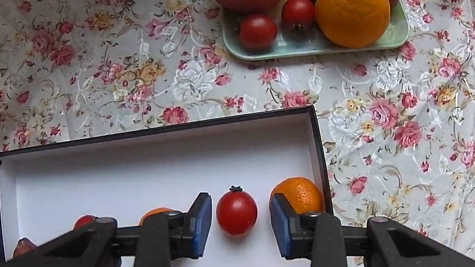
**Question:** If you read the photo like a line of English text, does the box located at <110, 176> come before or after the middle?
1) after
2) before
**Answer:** 2)

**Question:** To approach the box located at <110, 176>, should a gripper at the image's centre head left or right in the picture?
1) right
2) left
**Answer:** 2)

